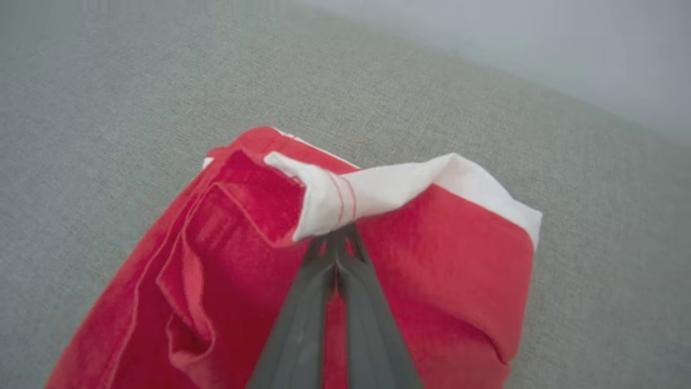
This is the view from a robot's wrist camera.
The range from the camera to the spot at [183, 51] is 22.2 cm.
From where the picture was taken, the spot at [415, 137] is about 18.9 cm away.
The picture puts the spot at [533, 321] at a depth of 14.3 cm.
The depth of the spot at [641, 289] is 14.9 cm.
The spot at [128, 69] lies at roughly 21.2 cm from the camera.
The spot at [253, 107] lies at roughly 19.7 cm from the camera.
